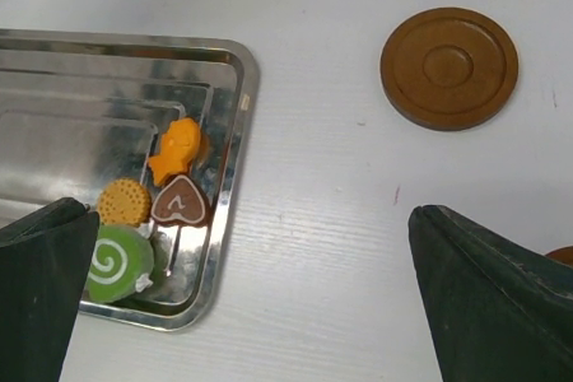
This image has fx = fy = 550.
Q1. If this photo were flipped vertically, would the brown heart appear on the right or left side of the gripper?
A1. left

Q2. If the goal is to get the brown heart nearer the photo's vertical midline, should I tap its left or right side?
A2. left

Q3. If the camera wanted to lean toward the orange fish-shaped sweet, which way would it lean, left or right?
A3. left

